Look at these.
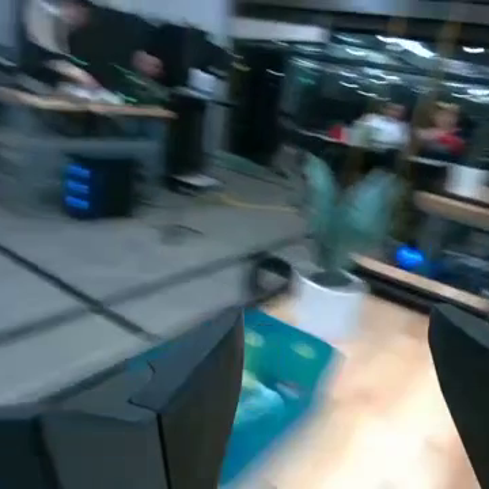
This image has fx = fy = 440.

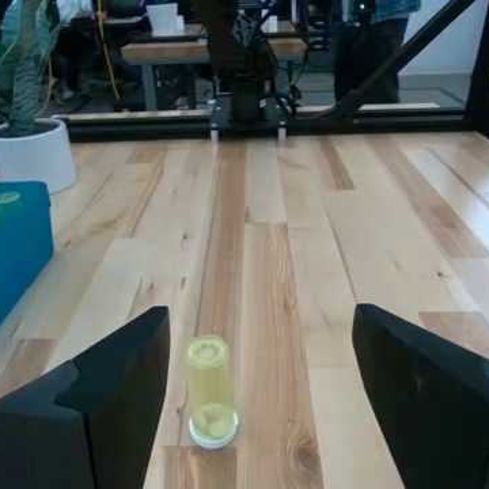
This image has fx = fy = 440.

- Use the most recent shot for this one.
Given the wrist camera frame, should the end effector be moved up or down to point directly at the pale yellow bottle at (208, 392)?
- Down
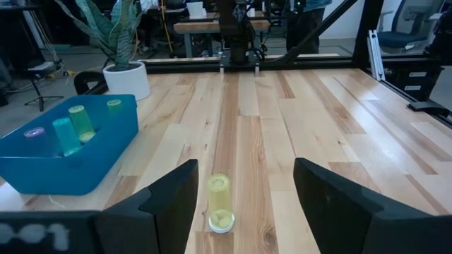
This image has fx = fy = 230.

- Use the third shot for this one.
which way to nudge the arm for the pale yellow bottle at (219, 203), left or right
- Left
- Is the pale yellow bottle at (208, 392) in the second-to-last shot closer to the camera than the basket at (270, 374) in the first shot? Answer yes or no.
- Yes
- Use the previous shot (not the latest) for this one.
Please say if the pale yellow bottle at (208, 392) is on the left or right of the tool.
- Left
